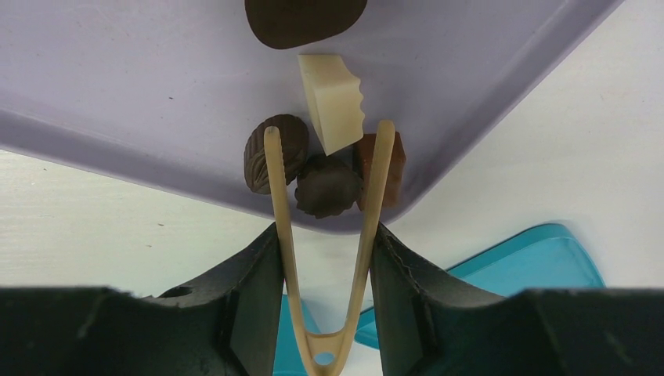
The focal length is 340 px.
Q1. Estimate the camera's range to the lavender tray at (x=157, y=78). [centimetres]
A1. 11.9 cm

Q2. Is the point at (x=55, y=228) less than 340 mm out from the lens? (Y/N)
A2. Y

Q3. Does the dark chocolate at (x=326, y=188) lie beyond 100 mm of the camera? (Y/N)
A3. Y

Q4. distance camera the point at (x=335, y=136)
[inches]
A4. 4.6 in

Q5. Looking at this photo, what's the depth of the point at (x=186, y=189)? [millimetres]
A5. 146 mm

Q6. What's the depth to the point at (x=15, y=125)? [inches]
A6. 4.8 in

